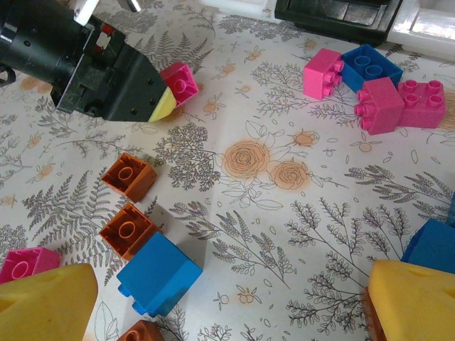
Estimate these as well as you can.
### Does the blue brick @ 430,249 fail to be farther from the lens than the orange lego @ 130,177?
yes

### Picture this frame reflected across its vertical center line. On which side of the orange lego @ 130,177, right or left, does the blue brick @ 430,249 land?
left

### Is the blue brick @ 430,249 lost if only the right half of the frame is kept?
no

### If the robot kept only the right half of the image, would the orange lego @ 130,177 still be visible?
no

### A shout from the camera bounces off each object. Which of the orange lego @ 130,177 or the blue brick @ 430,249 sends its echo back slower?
the orange lego

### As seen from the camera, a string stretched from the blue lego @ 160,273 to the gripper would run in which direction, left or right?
right

